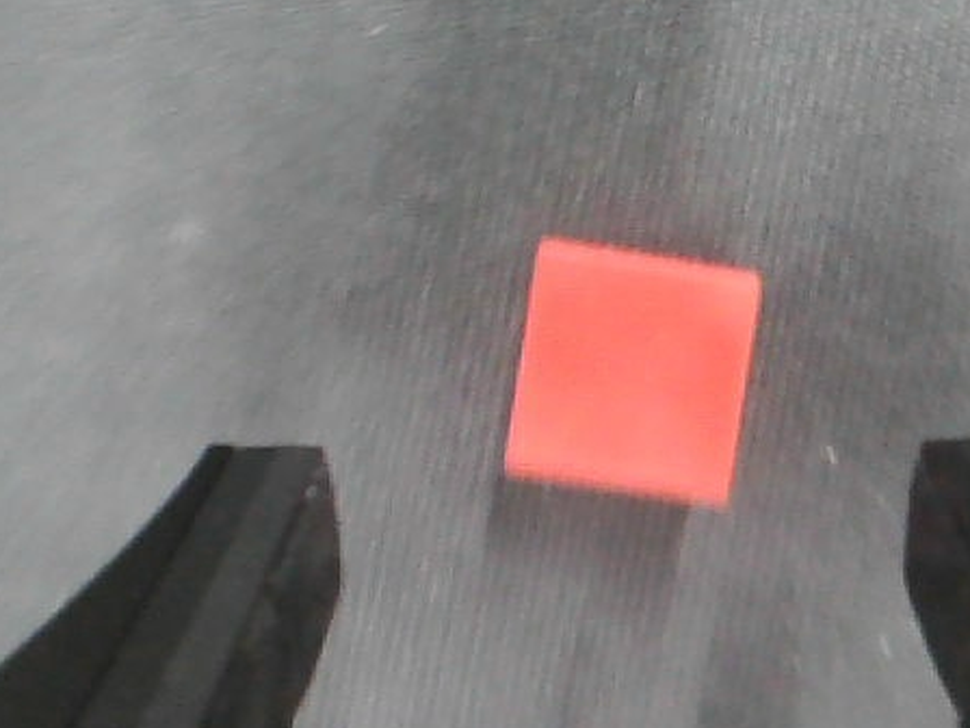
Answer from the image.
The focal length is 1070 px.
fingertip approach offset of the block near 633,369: 4.1 cm
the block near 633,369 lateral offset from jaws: right 0.4 cm
